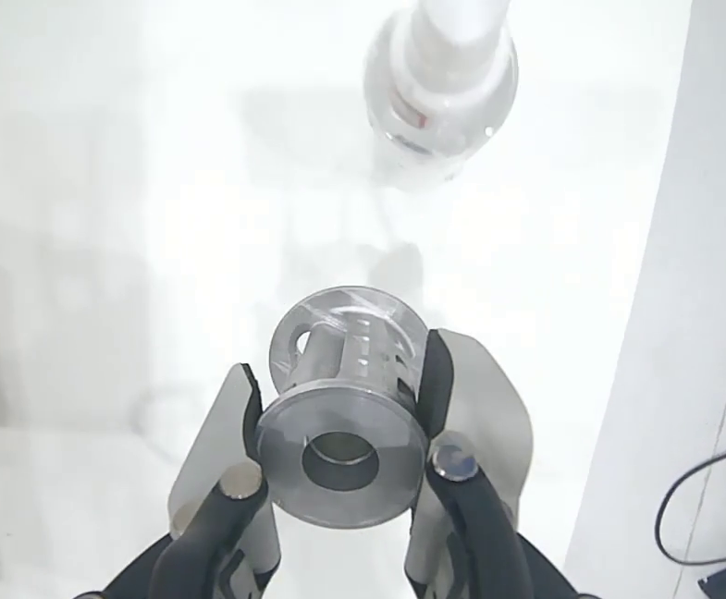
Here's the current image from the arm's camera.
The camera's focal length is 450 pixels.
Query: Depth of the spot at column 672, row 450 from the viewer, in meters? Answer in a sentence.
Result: Looking through the camera, the spot at column 672, row 450 is about 0.780 m away.
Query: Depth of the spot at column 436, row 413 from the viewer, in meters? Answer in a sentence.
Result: Looking through the camera, the spot at column 436, row 413 is about 0.093 m away.
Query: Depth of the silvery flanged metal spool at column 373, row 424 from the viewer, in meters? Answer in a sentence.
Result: Looking through the camera, the silvery flanged metal spool at column 373, row 424 is about 0.097 m away.
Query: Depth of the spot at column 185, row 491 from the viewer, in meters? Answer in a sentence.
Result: Looking through the camera, the spot at column 185, row 491 is about 0.085 m away.
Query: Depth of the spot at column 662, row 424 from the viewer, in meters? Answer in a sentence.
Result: Looking through the camera, the spot at column 662, row 424 is about 0.775 m away.
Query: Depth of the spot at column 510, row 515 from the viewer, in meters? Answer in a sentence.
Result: Looking through the camera, the spot at column 510, row 515 is about 0.083 m away.
